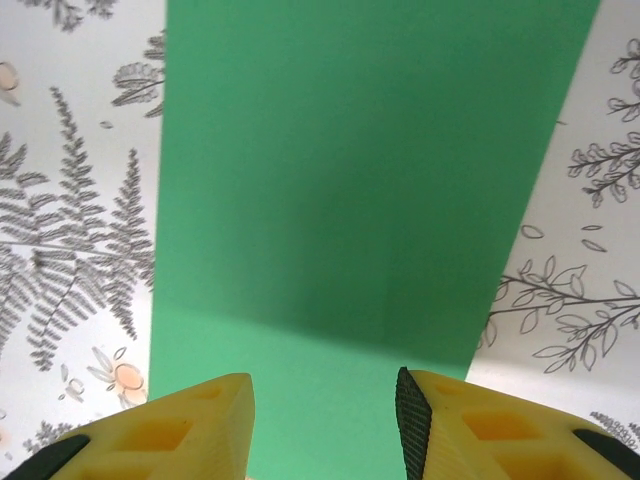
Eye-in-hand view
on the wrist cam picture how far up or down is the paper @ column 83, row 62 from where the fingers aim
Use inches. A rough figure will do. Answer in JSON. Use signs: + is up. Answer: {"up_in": 3}
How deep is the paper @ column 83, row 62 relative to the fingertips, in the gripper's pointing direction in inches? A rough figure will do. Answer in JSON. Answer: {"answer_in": 2}
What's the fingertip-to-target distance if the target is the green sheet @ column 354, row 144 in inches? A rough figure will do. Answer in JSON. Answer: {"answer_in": 2}
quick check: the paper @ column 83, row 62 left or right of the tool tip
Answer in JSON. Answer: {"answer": "left"}
